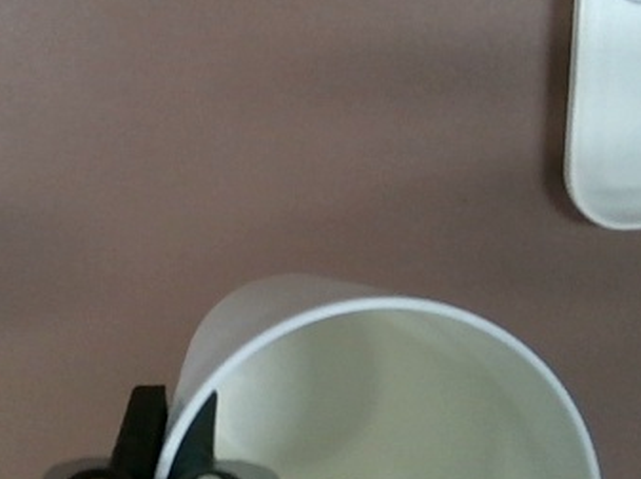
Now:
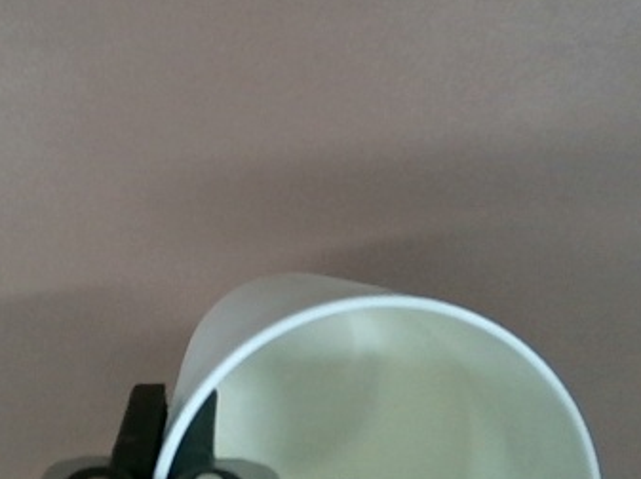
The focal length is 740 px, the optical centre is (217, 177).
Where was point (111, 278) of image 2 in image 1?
[32, 281]
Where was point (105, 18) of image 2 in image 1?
[35, 91]
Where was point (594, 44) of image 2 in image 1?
[420, 137]
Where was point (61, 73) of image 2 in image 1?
[1, 130]
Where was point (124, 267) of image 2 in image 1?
[42, 273]
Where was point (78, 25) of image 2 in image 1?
[15, 96]
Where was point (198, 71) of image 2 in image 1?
[104, 136]
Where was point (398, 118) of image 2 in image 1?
[256, 183]
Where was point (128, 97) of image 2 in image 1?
[50, 152]
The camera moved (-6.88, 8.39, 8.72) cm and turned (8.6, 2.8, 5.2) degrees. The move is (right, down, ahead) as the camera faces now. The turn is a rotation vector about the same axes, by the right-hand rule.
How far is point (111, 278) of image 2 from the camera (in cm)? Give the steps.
Match in image 1: (32, 281)
Lens distortion: small
With the camera's turn undone = (32, 281) rotated by (-8.6, -2.8, -5.2) degrees = (2, 419)
Parallax in y = 419 − 278 = 141 px
Pixels from centre = 419 − 177 = 242 px
Depth = (focal length × move down − pixels from centre × move ahead) ÷ parallax = (740 × 8.39 − 242 × 8.72) ÷ 141 = (6208.6 − 2110.24) ÷ 141 = 4098.36 ÷ 141 = 29.1 cm
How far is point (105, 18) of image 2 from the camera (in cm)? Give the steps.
Match in image 1: (35, 91)
Lens distortion: small
With the camera's turn undone = (35, 91) rotated by (-8.6, -2.8, -5.2) degrees = (-5, 221)
Parallax in y = 221 − 18 = 203 px
Pixels from centre = 221 − 177 = 44 px
Depth = (focal length × move down − pixels from centre × move ahead) ÷ parallax = (740 × 8.39 − 44 × 8.72) ÷ 203 = (6208.6 − 383.68) ÷ 203 = 5824.92 ÷ 203 = 28.7 cm
